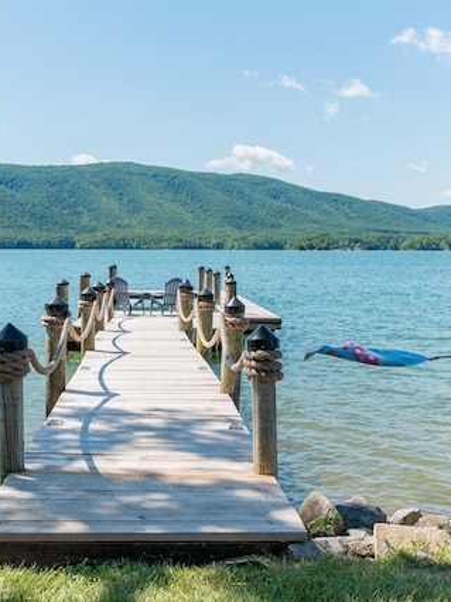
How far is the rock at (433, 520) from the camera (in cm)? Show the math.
Edges: (415, 520), (448, 522)
Real size ≈ 33.1 cm
Size in pixels = √((448 − 415)² + (522 − 520)²) = 33 px
Focal length ≈ 660 px
Depth = focal length × real size ÷ size in pixels = 660 × 33.1 ÷ 33 = 662.0 cm
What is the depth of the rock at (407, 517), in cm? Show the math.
Edges: (389, 516), (421, 517)
Real size ≈ 32.5 cm
Size in pixels = √((421 − 389)² + (517 − 516)²) = 32 px
Depth = focal length × real size ÷ size in pixels = 660 × 32.5 ÷ 32 = 670.3 cm
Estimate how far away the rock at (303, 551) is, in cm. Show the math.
Edges: (287, 555), (320, 548)
Real size ≈ 22.9 cm
Size in pixels = √((320 − 287)² + (555 − 548)²) = 34 px
Depth = focal length × real size ÷ size in pixels = 660 × 22.9 ÷ 34 = 444.5 cm
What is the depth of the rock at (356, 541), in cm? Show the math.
Edges: (342, 542), (373, 542)
Real size ≈ 25.4 cm
Size in pixels = 373 − 342 = 31 px
Depth = focal length × real size ÷ size in pixels = 660 × 25.4 ÷ 31 = 540.8 cm
